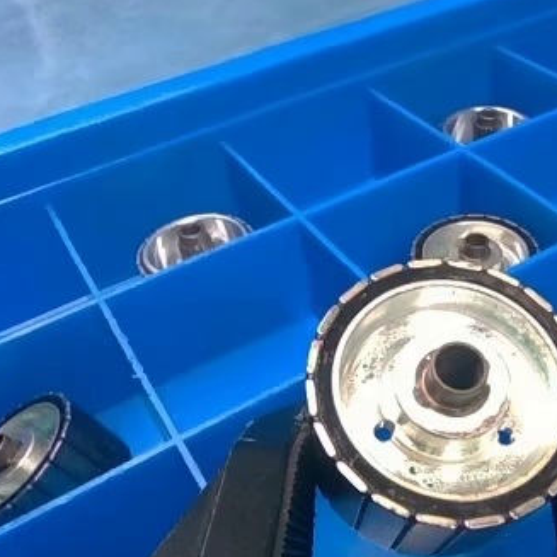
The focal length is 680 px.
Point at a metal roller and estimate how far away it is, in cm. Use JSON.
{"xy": [450, 392], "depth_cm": 8.3}
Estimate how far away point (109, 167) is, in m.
0.185
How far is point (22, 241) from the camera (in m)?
0.181
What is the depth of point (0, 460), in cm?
14.0
